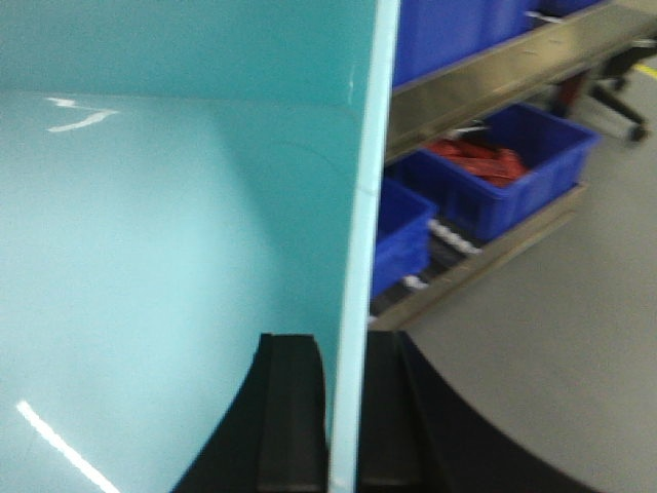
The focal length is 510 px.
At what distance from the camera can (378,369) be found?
0.325ft

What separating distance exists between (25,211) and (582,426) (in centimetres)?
136.9

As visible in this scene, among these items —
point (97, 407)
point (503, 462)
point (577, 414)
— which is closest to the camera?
point (503, 462)

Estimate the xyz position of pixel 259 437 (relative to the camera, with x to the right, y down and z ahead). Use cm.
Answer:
(-1.1, 3.3, 8.1)

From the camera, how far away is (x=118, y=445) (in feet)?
0.589

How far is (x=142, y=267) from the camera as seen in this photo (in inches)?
8.31

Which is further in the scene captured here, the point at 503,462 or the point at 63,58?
the point at 63,58

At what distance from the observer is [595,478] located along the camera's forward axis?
46.28 inches

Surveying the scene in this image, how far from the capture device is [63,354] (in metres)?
0.196

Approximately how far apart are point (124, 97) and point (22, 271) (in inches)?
3.61

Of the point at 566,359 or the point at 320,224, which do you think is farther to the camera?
the point at 566,359

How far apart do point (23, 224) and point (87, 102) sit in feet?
0.214

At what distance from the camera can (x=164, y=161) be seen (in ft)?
0.752

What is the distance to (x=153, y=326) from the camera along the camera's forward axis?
0.203 meters

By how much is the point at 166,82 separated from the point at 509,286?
1435 millimetres

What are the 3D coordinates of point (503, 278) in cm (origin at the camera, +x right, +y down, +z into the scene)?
(52.5, 14.7, 152.7)

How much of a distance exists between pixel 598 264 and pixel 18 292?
5.271ft

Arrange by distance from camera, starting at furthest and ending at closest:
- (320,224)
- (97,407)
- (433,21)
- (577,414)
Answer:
(577,414) → (433,21) → (320,224) → (97,407)

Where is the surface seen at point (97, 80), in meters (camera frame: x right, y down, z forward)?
(-0.107, -0.069, 0.238)

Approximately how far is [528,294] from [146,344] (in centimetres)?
147.7

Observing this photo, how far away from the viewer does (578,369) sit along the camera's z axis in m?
1.364

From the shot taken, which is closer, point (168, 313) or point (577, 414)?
point (168, 313)

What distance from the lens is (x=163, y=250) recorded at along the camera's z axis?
0.709ft
